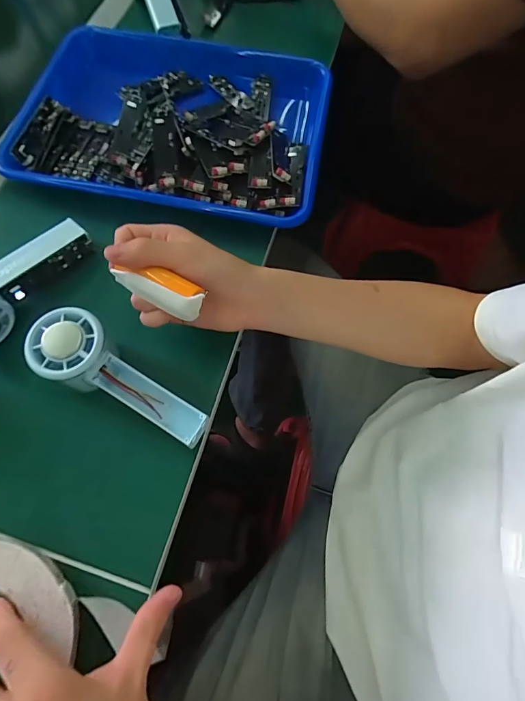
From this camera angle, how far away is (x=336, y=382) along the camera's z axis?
57.9cm

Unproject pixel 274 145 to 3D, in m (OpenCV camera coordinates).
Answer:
(0.012, -0.219, 0.397)

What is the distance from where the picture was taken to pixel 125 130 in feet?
1.32

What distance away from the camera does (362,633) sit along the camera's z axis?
0.41m

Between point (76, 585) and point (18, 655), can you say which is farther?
point (76, 585)

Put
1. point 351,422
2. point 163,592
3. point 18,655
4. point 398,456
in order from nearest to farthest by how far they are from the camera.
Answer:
point 18,655, point 163,592, point 398,456, point 351,422

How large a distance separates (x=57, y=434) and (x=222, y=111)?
1.279ft

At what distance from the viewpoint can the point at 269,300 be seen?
0.31 meters

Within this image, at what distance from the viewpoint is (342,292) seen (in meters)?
0.34

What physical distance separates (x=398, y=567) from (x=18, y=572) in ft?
1.05

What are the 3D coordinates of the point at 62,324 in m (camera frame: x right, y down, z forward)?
(-0.156, -0.021, 0.296)

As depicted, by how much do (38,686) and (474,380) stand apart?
17.59 inches

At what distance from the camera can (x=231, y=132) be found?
1.383 ft

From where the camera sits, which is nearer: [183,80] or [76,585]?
[76,585]

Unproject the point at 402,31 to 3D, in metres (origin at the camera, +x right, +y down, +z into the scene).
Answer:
(0.151, -0.345, 0.397)

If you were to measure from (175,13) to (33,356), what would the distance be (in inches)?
19.24

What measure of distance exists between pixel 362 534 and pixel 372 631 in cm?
8.1

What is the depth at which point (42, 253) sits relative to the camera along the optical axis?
345 mm

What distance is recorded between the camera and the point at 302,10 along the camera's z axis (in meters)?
0.51

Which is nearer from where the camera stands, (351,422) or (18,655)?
(18,655)

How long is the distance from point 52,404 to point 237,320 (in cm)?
18.3

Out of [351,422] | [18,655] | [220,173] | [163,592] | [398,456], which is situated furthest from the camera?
[351,422]

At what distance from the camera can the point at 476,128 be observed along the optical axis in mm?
567
